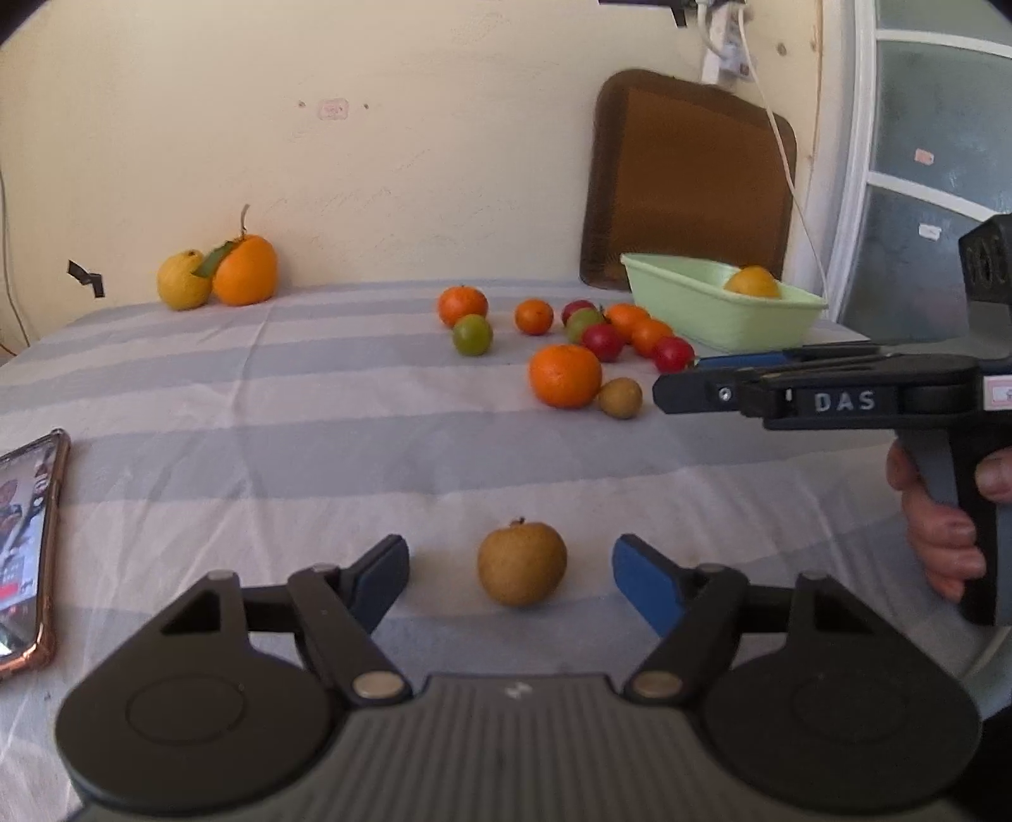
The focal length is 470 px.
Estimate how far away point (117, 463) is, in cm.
18.4
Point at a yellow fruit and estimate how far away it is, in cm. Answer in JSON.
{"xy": [753, 281], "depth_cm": 41.4}
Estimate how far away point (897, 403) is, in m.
0.11
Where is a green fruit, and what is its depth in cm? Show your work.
Pixel: (472, 332)
Edge pixels: (472, 314), (472, 355)
Apparent size = 355 − 314 = 41 px
True size ≈ 2.8 cm
Depth = focal length × true size ÷ apparent size = 470 × 2.8 ÷ 41 = 32.1 cm
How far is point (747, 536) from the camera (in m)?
0.18
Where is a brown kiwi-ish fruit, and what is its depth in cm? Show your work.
Pixel: (522, 560)
Edge pixels: (480, 583), (564, 544)
Apparent size = √((564 − 480)² + (583 − 544)²) = 93 px
True size ≈ 3.0 cm
Depth = focal length × true size ÷ apparent size = 470 × 3.0 ÷ 93 = 15.2 cm
